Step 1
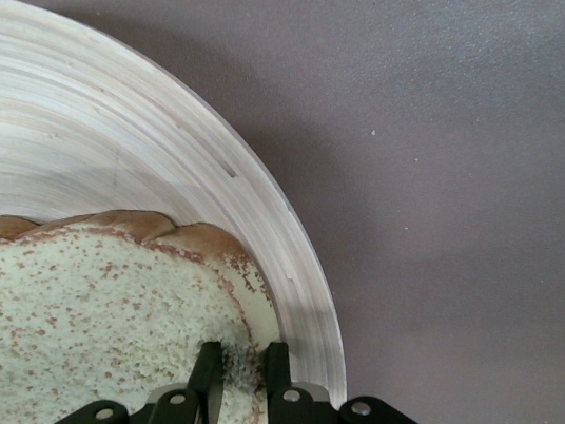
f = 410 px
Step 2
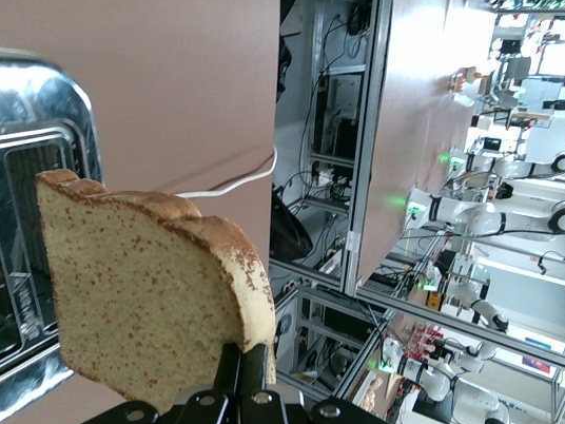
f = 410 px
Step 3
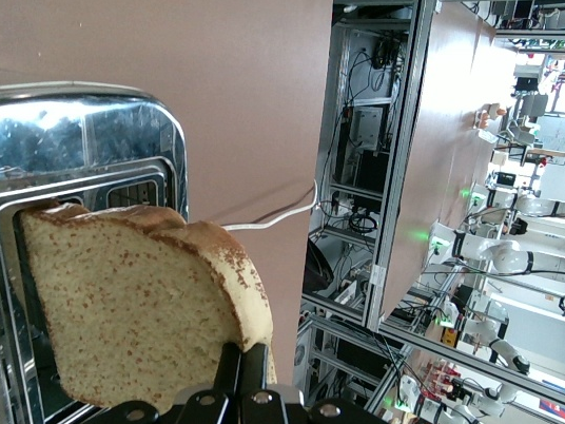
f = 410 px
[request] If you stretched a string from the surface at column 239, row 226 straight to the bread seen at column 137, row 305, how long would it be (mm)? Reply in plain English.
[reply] About 464 millimetres.
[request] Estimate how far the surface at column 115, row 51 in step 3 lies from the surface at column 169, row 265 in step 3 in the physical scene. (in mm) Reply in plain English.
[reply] Just about 329 millimetres.
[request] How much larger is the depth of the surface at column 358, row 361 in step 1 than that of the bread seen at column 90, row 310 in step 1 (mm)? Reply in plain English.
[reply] About 52 millimetres further away.
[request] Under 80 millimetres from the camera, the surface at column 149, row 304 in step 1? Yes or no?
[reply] no
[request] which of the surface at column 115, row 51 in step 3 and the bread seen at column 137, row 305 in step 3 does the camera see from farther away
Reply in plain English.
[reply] The surface at column 115, row 51 in step 3, I'd say.
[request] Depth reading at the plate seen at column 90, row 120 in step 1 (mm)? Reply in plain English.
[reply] The camera is 144 millimetres from the plate seen at column 90, row 120 in step 1.
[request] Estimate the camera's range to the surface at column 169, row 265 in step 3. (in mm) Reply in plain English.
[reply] About 157 millimetres from the camera.
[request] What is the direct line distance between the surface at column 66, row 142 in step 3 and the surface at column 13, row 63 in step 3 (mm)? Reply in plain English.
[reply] Straight line: 195 millimetres.
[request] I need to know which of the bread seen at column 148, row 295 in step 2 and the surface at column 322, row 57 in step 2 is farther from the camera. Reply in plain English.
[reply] Looks like the surface at column 322, row 57 in step 2.
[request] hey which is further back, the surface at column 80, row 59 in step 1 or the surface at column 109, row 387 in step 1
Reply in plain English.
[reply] The surface at column 109, row 387 in step 1 is more distant.
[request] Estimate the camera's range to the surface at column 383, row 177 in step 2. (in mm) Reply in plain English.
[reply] 1559 millimetres or so.
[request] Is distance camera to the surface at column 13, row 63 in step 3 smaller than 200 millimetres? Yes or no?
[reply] no
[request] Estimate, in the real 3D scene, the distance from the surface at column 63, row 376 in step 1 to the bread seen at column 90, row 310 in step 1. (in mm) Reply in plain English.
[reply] Somewhere around 35 millimetres.
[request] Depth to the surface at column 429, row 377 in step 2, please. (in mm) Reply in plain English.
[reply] Looks like 2275 millimetres.
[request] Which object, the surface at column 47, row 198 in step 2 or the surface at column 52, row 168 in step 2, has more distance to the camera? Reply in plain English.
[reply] Looks like the surface at column 52, row 168 in step 2.
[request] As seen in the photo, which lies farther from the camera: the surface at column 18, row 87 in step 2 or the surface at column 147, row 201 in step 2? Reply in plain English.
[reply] It's the surface at column 18, row 87 in step 2.
